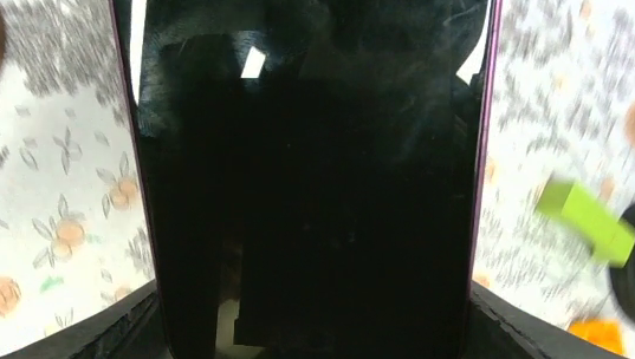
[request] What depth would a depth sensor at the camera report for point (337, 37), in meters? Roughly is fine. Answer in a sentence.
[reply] I'd estimate 0.09 m.
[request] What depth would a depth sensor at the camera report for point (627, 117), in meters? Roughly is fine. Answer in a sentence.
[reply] I'd estimate 0.42 m.
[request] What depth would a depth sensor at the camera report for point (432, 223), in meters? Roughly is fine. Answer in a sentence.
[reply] I'd estimate 0.10 m.
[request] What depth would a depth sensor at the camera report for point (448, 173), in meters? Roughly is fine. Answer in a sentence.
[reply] I'd estimate 0.10 m.
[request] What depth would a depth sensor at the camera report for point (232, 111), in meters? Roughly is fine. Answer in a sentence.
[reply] I'd estimate 0.10 m.
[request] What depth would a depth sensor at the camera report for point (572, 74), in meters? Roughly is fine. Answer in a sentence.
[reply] I'd estimate 0.40 m.
